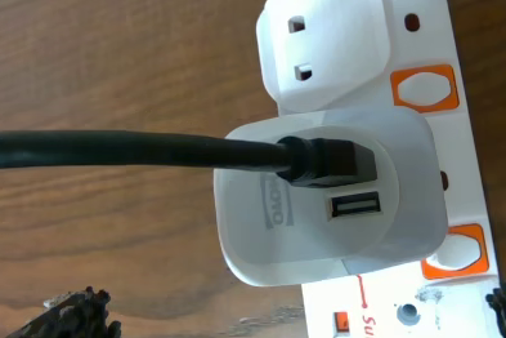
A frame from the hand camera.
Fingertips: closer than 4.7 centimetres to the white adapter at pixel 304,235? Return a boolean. True
